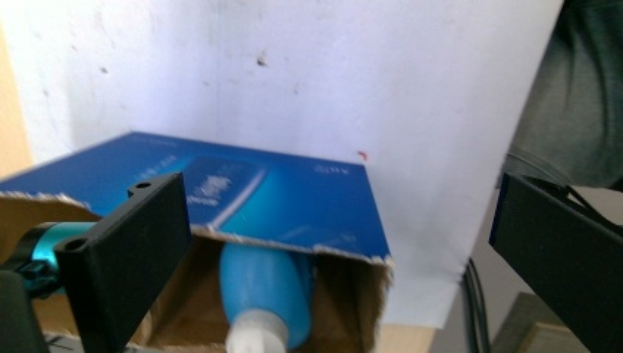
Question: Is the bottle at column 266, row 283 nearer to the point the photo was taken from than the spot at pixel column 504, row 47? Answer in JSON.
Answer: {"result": true}

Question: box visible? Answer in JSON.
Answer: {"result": true}

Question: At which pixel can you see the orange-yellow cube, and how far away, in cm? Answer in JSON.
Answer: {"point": null, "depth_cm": null}

